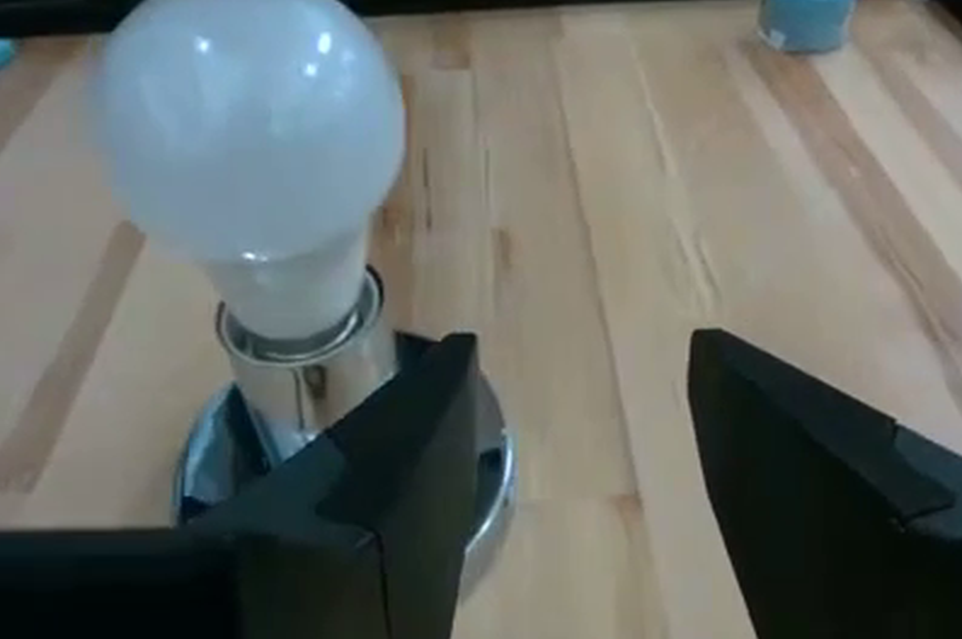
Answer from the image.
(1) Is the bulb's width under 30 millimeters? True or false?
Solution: False
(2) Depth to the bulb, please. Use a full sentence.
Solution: The depth of the bulb is 136 millimeters.
